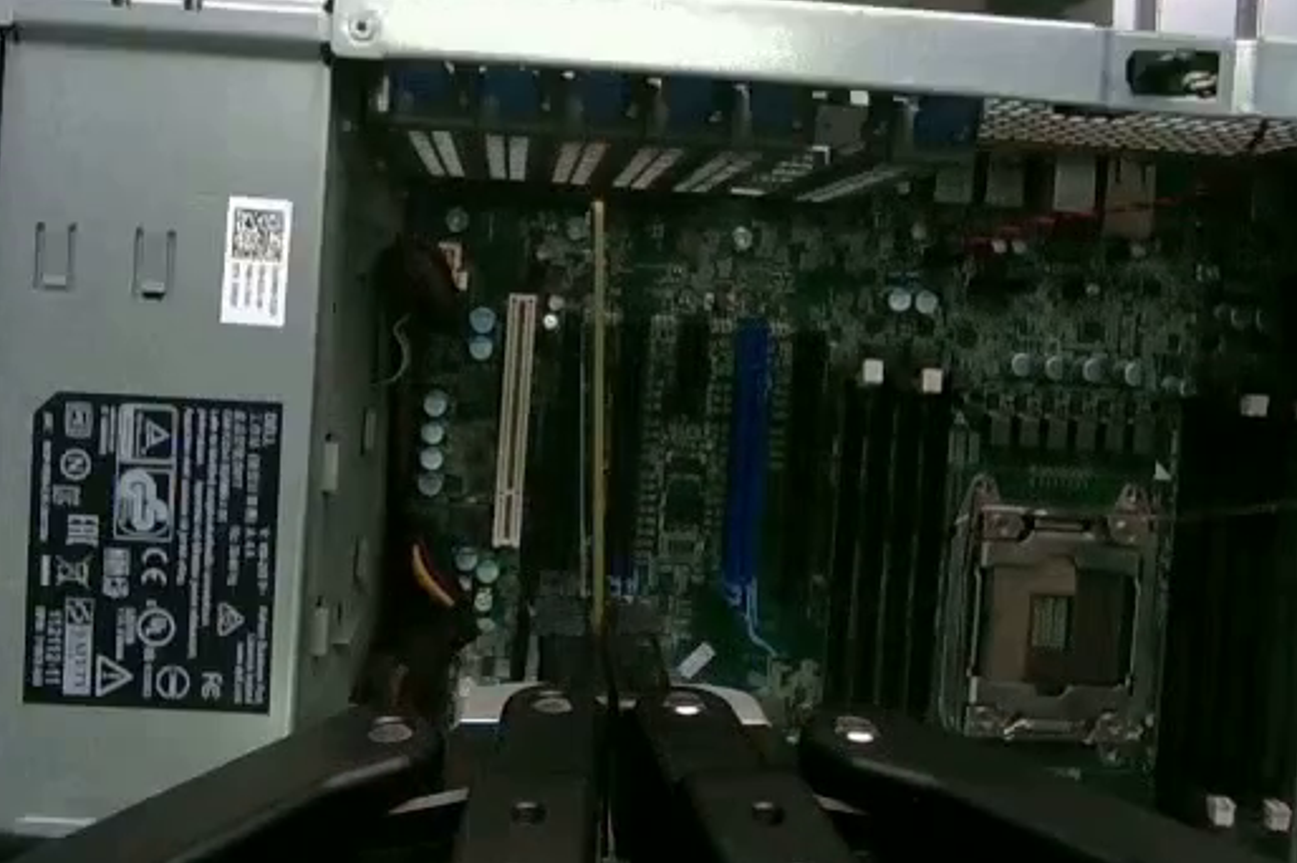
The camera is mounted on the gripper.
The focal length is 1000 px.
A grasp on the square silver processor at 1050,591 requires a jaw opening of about 79 mm.
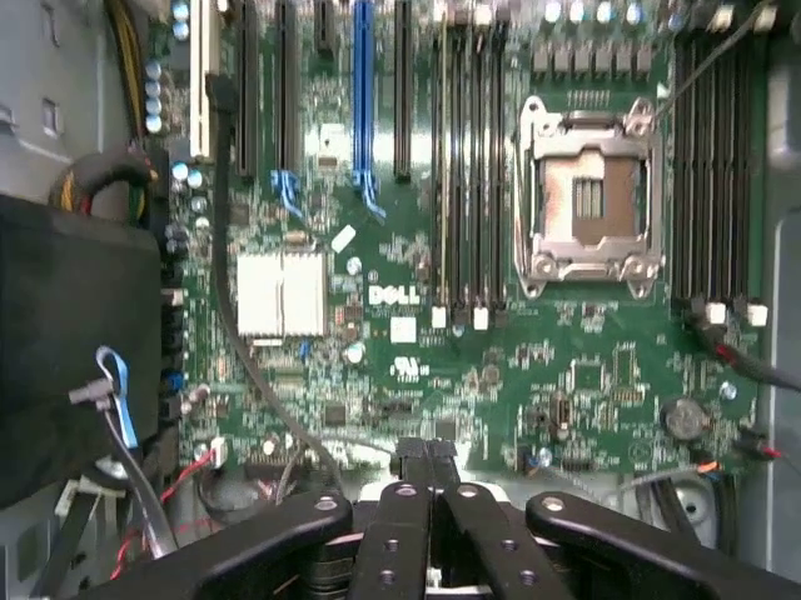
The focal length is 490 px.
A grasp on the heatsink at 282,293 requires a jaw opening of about 45 mm.
